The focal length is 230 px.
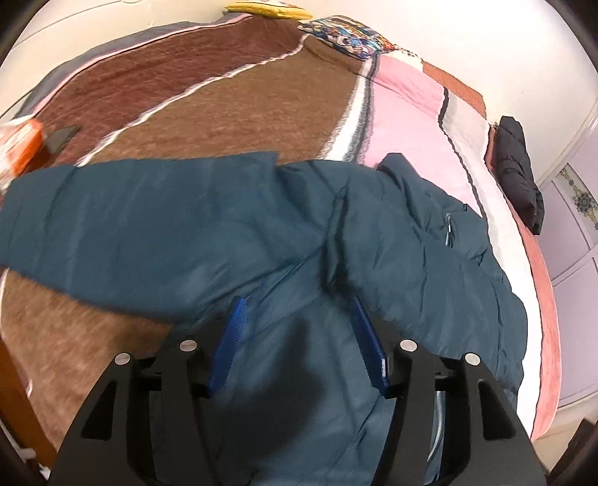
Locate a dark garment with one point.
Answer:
(518, 168)

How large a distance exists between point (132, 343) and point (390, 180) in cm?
33.9

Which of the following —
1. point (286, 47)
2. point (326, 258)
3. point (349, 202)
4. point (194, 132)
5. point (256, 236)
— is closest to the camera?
point (256, 236)

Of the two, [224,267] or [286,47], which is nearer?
[224,267]

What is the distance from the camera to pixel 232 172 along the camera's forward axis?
19.4 centimetres

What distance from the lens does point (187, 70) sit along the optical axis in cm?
35.9

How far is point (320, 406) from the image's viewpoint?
130 millimetres

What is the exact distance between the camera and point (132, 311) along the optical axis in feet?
0.399

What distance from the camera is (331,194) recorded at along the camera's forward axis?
0.759 ft

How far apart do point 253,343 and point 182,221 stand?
3.96 inches

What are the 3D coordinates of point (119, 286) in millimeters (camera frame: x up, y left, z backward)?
(-29, 124, -125)

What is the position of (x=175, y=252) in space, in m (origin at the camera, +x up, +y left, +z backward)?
(-0.005, 0.083, -0.142)

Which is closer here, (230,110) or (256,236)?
(256,236)

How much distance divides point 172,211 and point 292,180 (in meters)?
0.119

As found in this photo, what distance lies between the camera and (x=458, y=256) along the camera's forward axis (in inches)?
9.76

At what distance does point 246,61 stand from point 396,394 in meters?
0.709

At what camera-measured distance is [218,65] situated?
0.410m

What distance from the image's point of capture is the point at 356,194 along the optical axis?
0.789 feet
